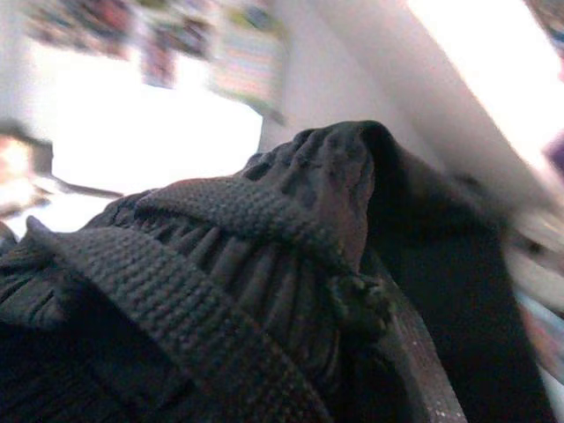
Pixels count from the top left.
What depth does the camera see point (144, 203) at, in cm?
Roughly 7 cm from the viewpoint.

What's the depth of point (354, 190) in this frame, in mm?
Maybe 87 mm.

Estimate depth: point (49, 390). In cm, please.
I'd say 7 cm.

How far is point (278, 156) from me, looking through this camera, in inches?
4 in or so.

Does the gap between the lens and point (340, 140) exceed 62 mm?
Yep.

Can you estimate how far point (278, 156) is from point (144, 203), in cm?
approx 3 cm

